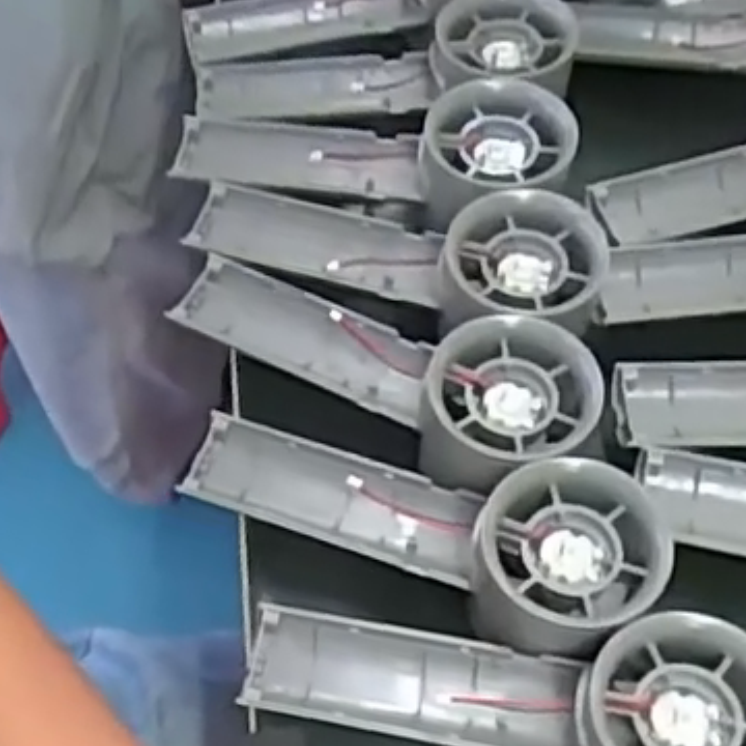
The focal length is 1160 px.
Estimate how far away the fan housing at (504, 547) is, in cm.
38.3
